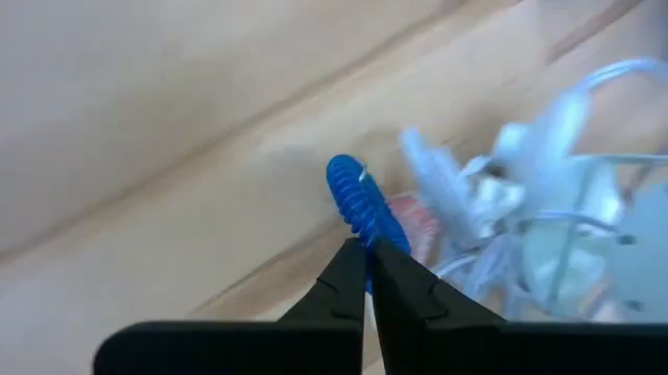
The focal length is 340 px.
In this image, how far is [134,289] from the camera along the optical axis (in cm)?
12.6

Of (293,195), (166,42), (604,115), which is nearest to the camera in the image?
(166,42)

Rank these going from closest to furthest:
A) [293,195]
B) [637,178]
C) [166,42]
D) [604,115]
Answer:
[166,42] < [293,195] < [604,115] < [637,178]

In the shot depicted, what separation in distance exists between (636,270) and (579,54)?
0.141 m

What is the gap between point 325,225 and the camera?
155 millimetres

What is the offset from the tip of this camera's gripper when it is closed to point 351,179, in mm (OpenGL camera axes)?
(-5, 23, -8)

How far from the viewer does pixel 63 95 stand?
10.8cm

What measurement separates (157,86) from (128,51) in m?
0.014

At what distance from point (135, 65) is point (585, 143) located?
0.267 metres

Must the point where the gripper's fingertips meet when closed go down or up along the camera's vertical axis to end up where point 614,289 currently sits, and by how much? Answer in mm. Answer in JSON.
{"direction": "down", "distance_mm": 27}

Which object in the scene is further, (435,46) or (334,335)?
(435,46)

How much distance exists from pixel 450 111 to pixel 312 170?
82 mm

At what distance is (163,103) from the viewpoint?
0.120 m

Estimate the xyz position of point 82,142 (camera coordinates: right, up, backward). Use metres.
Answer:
(-0.085, 0.016, -0.112)

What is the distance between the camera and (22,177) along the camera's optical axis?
0.350 feet

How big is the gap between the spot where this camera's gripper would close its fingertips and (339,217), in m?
0.050

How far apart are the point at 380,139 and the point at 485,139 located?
0.070 metres

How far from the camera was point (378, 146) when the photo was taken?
160mm

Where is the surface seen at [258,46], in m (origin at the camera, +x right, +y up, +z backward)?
(-0.030, 0.056, -0.130)

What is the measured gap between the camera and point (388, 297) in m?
0.079

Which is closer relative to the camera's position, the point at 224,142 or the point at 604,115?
the point at 224,142

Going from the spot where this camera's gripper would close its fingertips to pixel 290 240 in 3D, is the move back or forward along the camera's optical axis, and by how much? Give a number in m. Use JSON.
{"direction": "forward", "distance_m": 0.040}

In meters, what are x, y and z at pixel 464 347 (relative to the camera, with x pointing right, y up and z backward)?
(0.017, -0.021, -0.044)

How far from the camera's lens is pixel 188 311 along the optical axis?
0.135 metres

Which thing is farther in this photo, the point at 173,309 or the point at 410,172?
the point at 410,172

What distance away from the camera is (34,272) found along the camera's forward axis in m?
0.112
